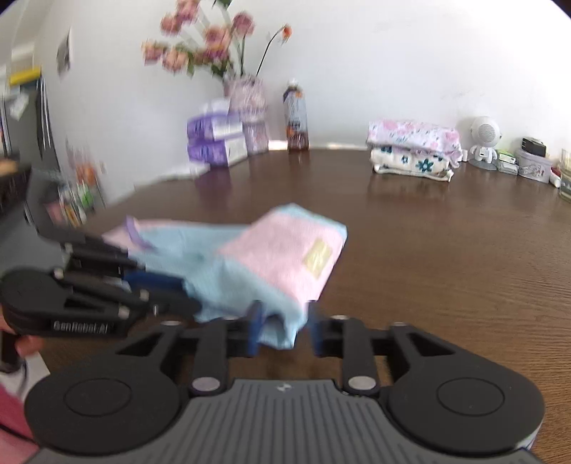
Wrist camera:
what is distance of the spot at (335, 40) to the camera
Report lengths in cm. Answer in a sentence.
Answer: The spot at (335, 40) is at a depth of 58.0 centimeters.
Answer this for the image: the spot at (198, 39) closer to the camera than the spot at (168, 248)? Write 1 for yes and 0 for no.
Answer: 0
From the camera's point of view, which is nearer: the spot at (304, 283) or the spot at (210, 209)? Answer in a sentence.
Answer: Checking the spot at (304, 283) against the spot at (210, 209), the one with less depth is the spot at (304, 283).
